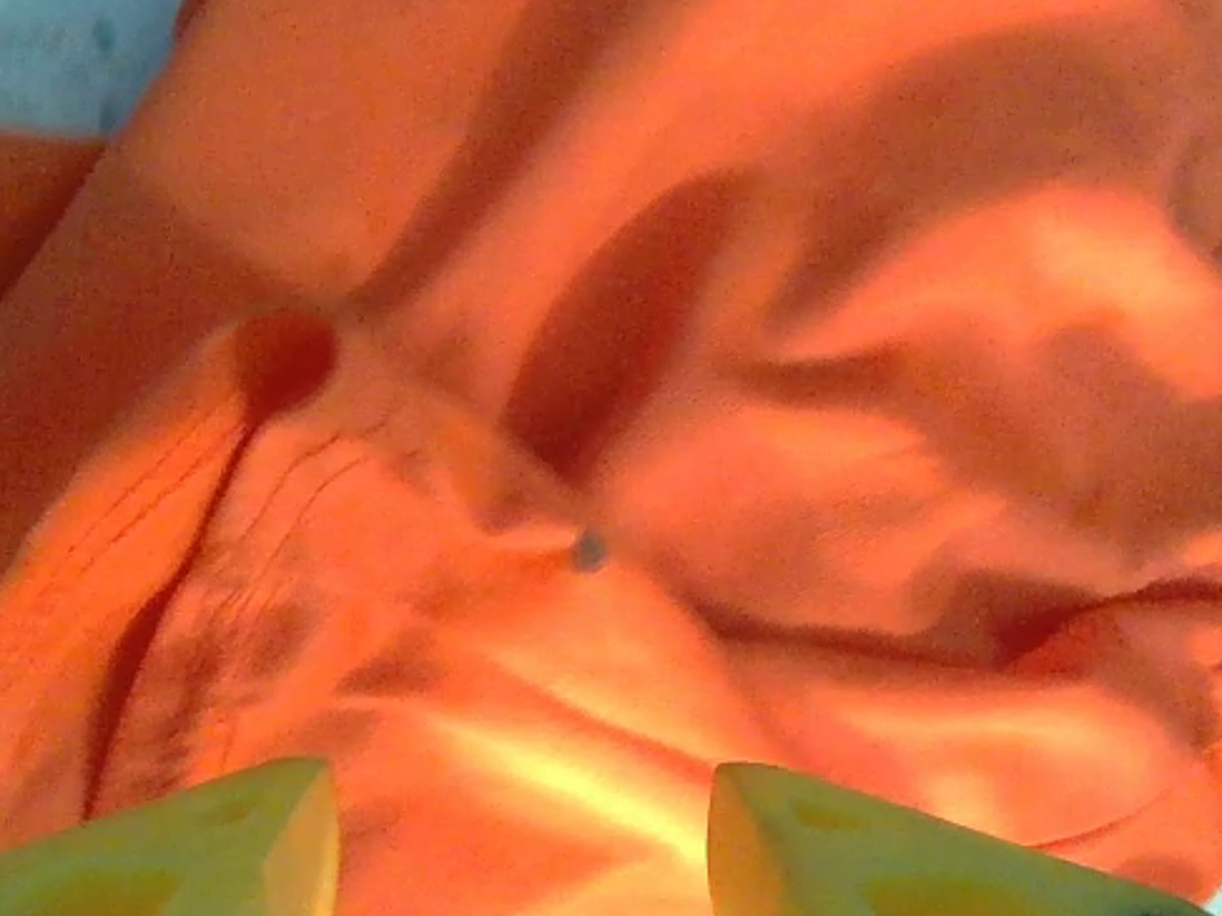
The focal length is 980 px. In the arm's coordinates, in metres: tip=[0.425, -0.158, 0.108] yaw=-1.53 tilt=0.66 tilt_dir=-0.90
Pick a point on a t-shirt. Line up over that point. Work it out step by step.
T-shirt: pixel (708, 357)
Where the gripper would land: (291, 639)
Offset right in the image: about 0.078 m
Offset up in the image: about 0.043 m
Image right, in the arm's axes = (cos(yaw), sin(yaw)) = (cos(-1.53), sin(-1.53)) = (0.041, -0.999)
Image up, in the arm's axes = (-sin(yaw), cos(yaw)) = (0.999, 0.041)
Move = offset right * image right + offset up * image up = 0.078 * (0.041, -0.999) + 0.043 * (0.999, 0.041) = (0.046, -0.076) m
Target = tip + move = (0.425, -0.158) + (0.046, -0.076) = (0.471, -0.234) m
Distance to move = sqrt(0.046^2 + (-0.076)^2) = 0.089 m
Lined up to begin with (within 0.02 m)? 0.089 >= 0.02, so no
